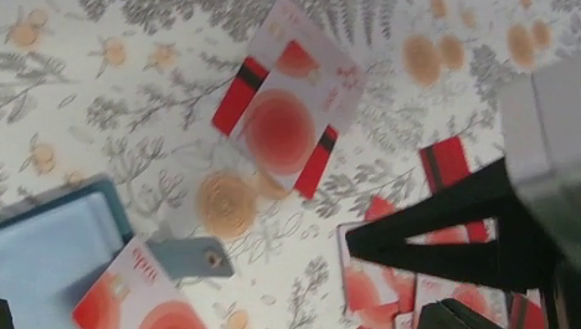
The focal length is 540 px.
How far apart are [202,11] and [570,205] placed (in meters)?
0.239

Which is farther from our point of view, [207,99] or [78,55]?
[207,99]

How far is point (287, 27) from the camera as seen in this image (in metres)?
0.351

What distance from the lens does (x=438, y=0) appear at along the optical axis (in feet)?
1.510

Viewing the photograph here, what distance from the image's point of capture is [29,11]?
249 mm

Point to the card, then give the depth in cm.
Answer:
[158, 328], 26.1 cm

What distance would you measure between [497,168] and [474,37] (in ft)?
1.000

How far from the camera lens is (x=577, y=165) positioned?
5.00 inches

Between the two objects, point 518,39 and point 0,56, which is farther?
point 518,39

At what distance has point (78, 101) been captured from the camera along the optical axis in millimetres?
261

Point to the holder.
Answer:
[10,291]

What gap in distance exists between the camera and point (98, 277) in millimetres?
244

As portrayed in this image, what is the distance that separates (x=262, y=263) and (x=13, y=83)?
17.1cm

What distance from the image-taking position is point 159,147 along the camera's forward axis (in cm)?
28.7

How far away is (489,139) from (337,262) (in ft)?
0.657

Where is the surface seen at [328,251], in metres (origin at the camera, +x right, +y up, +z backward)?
(0.022, -0.055, -0.353)

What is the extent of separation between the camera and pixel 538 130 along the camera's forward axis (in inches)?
5.47

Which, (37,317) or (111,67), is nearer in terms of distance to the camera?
(37,317)

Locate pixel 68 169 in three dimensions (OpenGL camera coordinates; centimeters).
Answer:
(-11.0, -0.3, -25.4)
